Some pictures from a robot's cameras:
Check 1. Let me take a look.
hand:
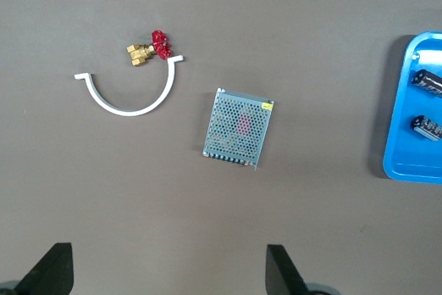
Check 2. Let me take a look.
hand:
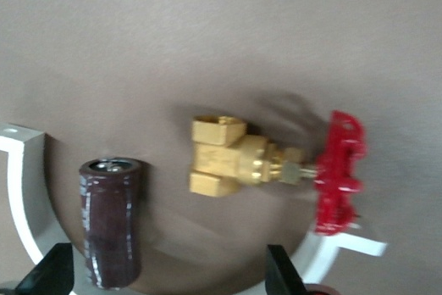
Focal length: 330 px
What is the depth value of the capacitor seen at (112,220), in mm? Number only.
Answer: 157
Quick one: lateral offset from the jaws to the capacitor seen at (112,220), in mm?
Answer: left: 27
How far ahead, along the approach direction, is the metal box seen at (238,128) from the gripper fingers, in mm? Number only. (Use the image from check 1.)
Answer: 433
